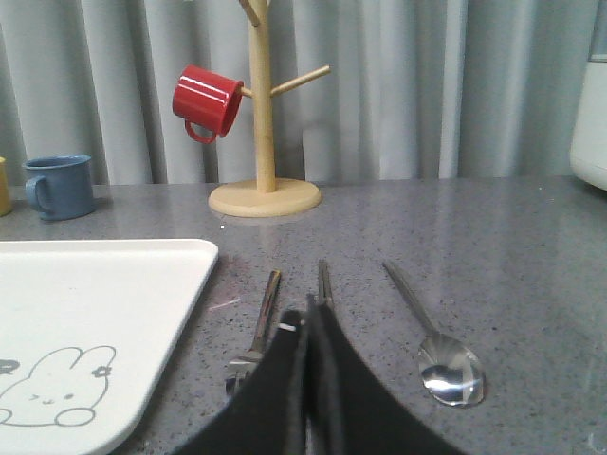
Which of the spot at (310, 139) or the fork located at (259, 327) is the shorter distance from the camera?

fork located at (259, 327)

Of the spot at (195, 377) and the spot at (471, 252), is the latter farther from the camera?

yes

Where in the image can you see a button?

no button visible

Length of the straight line joining the spot at (333, 284) and the spot at (128, 403)? Use inches.

7.2

